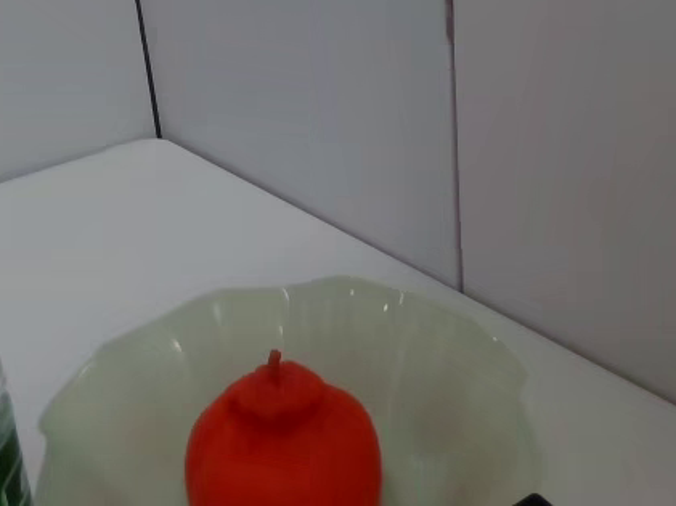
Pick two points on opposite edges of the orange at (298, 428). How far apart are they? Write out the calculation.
Real size ≈ 7.7 cm
Edges: (193, 428), (373, 428)
Size in the image = 373 - 193 = 180 px
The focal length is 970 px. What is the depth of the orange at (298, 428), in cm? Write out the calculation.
Distance from the camera = focal length * real size / size in the image = 970 * 7.7 / 180 = 41.5 cm
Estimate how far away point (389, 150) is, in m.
0.62
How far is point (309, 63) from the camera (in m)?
0.67
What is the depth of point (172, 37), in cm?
82.5
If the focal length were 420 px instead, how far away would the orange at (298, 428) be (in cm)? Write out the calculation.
Distance from the camera = focal length * real size / size in the image = 420 * 7.7 / 180 = 18.0 cm
